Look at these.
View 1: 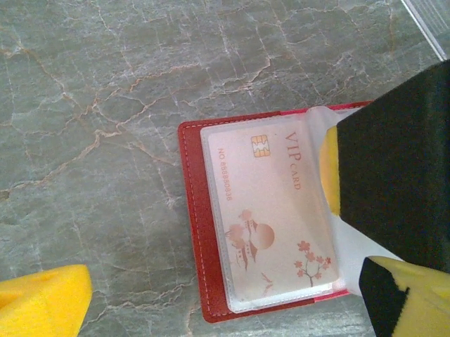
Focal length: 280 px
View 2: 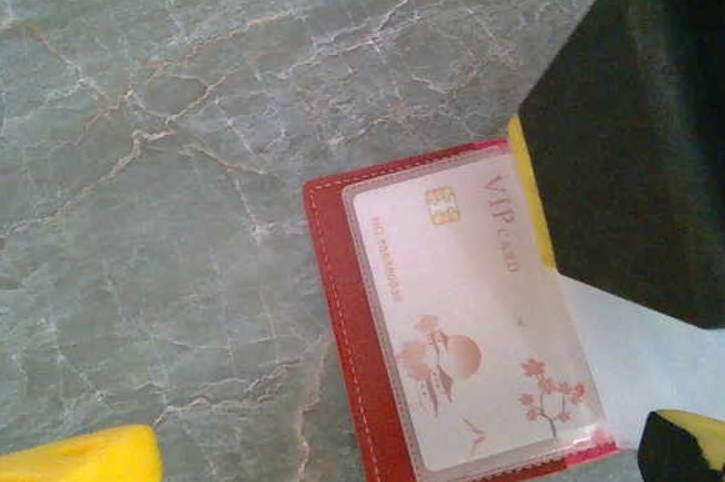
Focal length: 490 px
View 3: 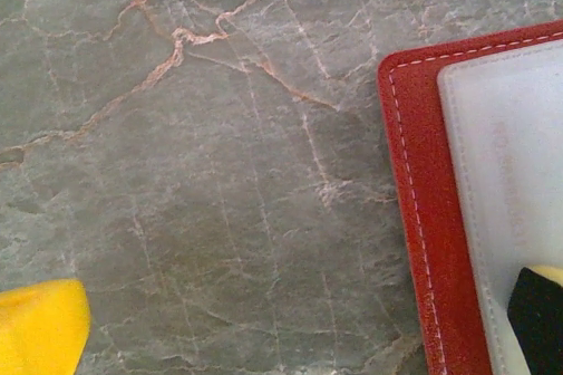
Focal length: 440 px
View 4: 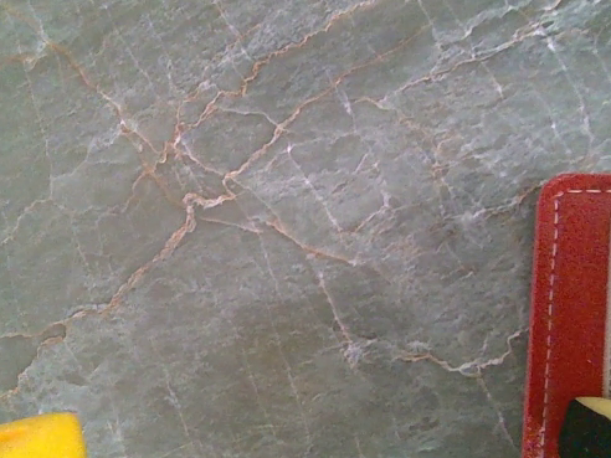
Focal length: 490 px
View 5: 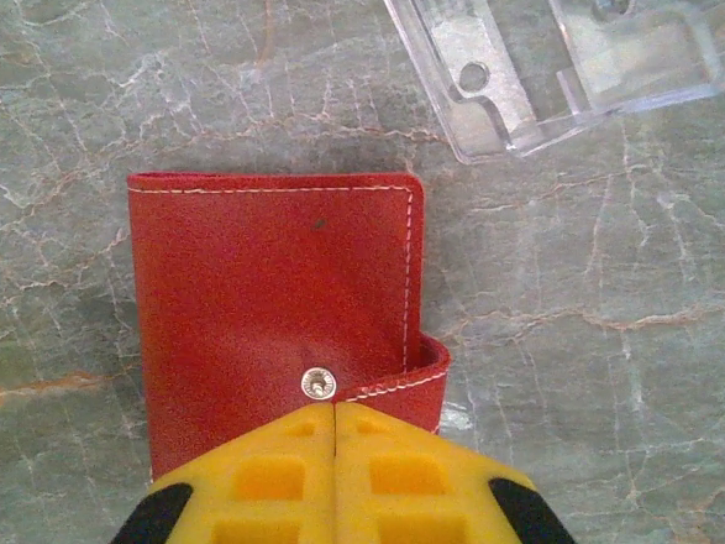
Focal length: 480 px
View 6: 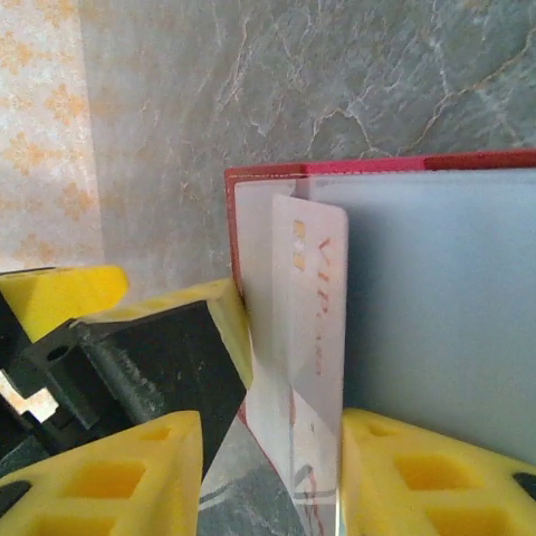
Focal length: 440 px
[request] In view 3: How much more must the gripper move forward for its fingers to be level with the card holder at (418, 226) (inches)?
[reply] about 0.4 in
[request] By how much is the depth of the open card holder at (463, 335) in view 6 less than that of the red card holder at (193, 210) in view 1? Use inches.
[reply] 2.7 in
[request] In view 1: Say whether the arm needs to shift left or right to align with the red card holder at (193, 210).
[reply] left
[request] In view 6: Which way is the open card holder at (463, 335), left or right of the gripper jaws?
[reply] right
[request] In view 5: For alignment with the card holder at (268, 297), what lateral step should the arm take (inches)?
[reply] left: 0.6 in
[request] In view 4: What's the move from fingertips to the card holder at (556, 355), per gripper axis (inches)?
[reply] right: 1.8 in; up: 0.4 in; forward: 0.4 in
